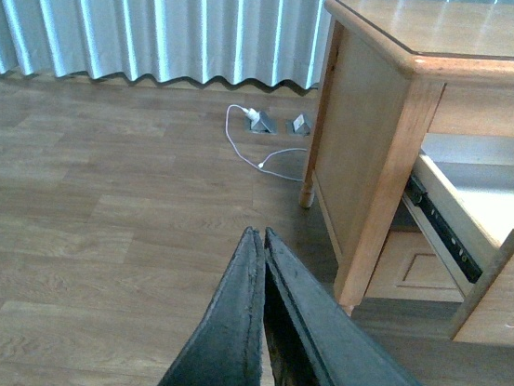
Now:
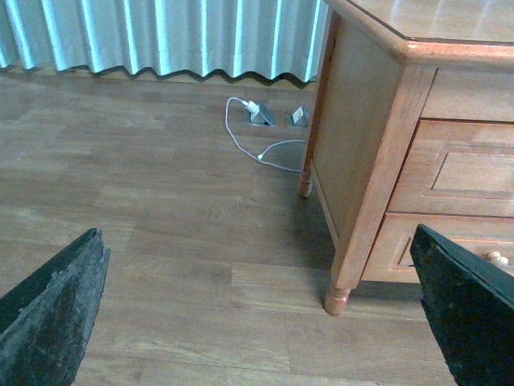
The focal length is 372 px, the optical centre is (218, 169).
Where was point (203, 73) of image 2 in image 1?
[203, 80]
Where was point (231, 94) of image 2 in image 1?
[232, 101]
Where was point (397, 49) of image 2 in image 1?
[404, 64]
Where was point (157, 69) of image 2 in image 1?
[157, 76]
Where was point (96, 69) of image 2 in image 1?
[95, 75]
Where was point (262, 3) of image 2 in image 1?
[263, 10]
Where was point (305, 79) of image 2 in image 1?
[306, 86]
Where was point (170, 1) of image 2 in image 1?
[170, 8]
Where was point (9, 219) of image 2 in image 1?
[5, 229]
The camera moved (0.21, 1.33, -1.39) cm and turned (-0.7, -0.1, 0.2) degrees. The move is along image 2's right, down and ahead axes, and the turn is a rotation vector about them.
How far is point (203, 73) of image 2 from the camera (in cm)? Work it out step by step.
In image 1: (203, 80)
Lens distortion: small
Corrected for the turn = (203, 80) rotated by (0.7, 0.1, -0.2) degrees = (203, 75)
Disparity in y = 75 - 73 = 2 px, too small to triangulate
Depth: about 168.4 cm
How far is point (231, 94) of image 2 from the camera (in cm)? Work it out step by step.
In image 1: (232, 101)
Lens distortion: small
Corrected for the turn = (232, 101) rotated by (0.7, 0.1, -0.2) degrees = (232, 96)
Disparity in y = 96 - 94 = 2 px, too small to triangulate
Depth: about 161.3 cm
